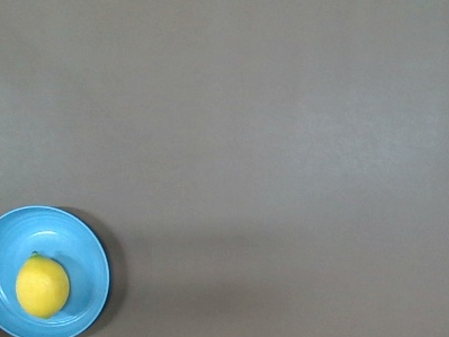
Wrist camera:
> distance from camera to the lemon at [42, 286] (cm)? Roughly is fine. Tell me briefly.
Roughly 58 cm.
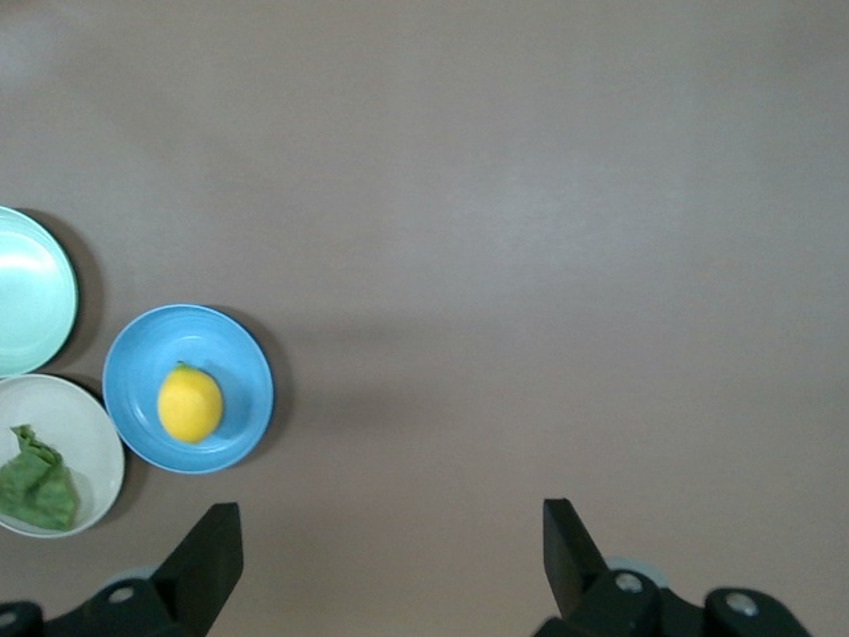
> distance from camera to the lettuce at [36, 486] (cm)? Roughly is fine. Tell me briefly.
Roughly 61 cm.
